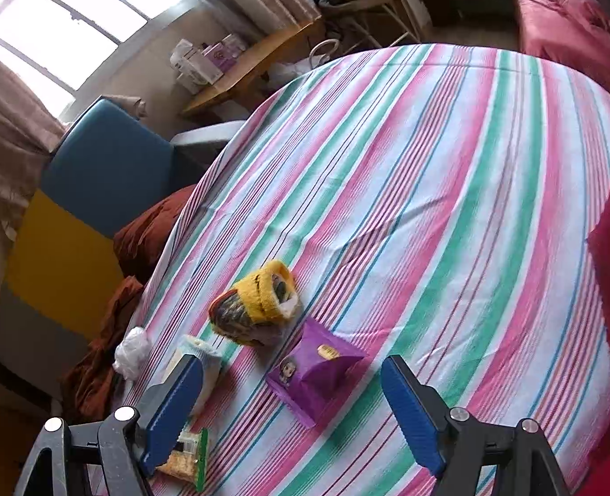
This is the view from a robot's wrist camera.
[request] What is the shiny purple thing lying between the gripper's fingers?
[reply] It looks like a shiny purple snack packet.
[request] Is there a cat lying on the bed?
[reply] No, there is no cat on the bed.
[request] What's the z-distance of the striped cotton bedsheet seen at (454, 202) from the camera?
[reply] 191 mm
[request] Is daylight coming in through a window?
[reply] Yes, bright daylight is coming through the window at the upper left.
